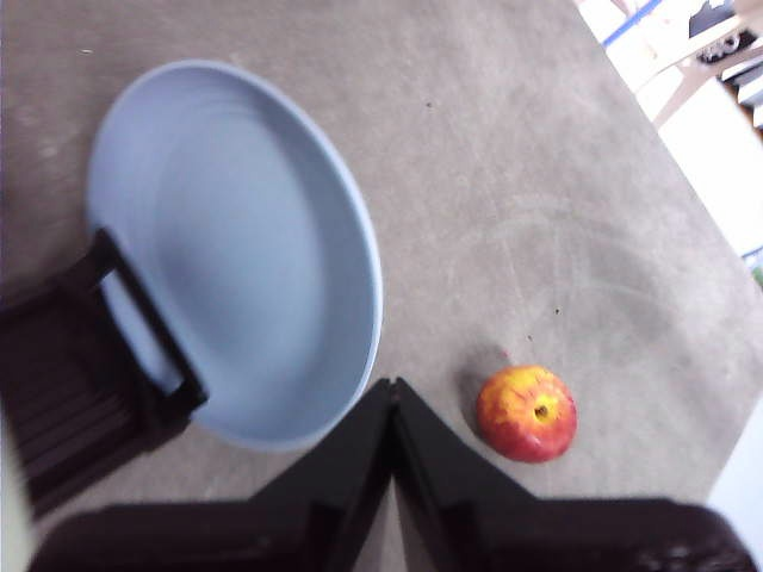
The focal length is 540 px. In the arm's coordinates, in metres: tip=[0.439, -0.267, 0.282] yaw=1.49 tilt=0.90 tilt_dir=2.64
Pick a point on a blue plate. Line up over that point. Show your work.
Blue plate: at (231, 205)
Spot straight below the gripper: (198, 498)
Error right in the image: about -0.022 m, after correcting for the viewing angle (in raw pixels, the point is right of the landing spot)
Error up in the image: about 0.143 m
Image right, in the arm's axes = (cos(yaw), sin(yaw)) = (cos(1.49), sin(1.49)) = (0.081, 0.997)
Image up, in the arm's axes = (-sin(yaw), cos(yaw)) = (-0.997, 0.081)
Move = error right * image right + error up * image up = -0.022 * (0.081, 0.997) + 0.143 * (-0.997, 0.081) = (-0.144, -0.010) m
Target = tip + move = (0.439, -0.267) + (-0.144, -0.010) = (0.295, -0.277) m
Length of the move = sqrt((-0.144)^2 + (-0.010)^2) = 0.144 m
Lined up already (within 0.02 m)? 0.144 >= 0.02, so no
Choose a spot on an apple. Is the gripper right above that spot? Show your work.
Apple: at (526, 405)
Spot straight below the gripper: (198, 498)
Error right in the image: about 0.213 m
Error up in the image: about 0.064 m
Image right, in the arm's axes = (cos(yaw), sin(yaw)) = (cos(1.49), sin(1.49)) = (0.081, 0.997)
Image up, in the arm's axes = (-sin(yaw), cos(yaw)) = (-0.997, 0.081)
Move = error right * image right + error up * image up = 0.213 * (0.081, 0.997) + 0.064 * (-0.997, 0.081) = (-0.047, 0.218) m
Target = tip + move = (0.439, -0.267) + (-0.047, 0.218) = (0.392, -0.049) m
Length of the move = sqrt((-0.047)^2 + 0.218^2) = 0.223 m
Lined up (within 0.02 m)? 0.223 >= 0.02, so no
